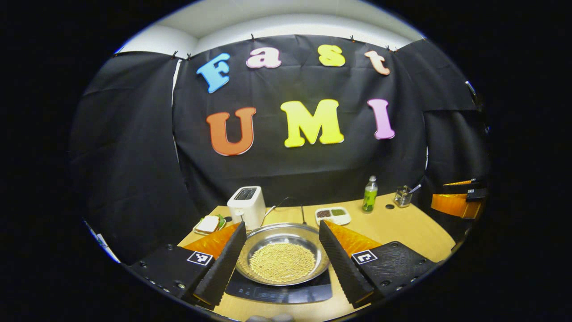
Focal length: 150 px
Am I right that pixel (271,251) is closer to the camera than pixel (179,173), or not? Answer yes or no.
yes

Any idea how far pixel (184,178) is from pixel (179,173) in mm?
55 millimeters

Can you tell if pixel (360,121) is more than 400 millimeters away from the camera? Answer yes or no.
yes

distance from camera to pixel (184,178) in mm?
748 millimeters

